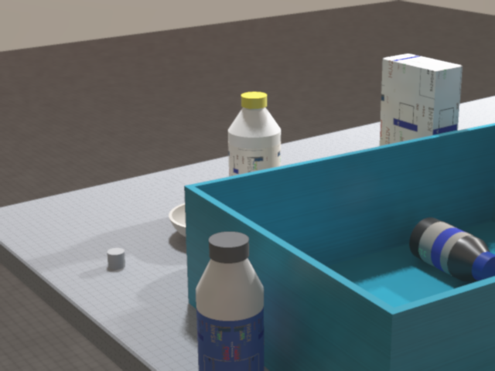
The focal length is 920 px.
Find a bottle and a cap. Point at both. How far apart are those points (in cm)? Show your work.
Bottle: at (452, 250), depth ≈ 90.7 cm
Cap: at (116, 258), depth ≈ 95.9 cm
Gap across the image ≈ 33.8 cm
Depth gap = 95.9 − 90.7 = 5.2 cm
Straight-line distance = √(gap across the image² + depth gap²) = √(33.8² + 5.2²) = 34.2 cm
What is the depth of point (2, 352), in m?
2.067
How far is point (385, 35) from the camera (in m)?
5.681
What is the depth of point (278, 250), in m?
0.721
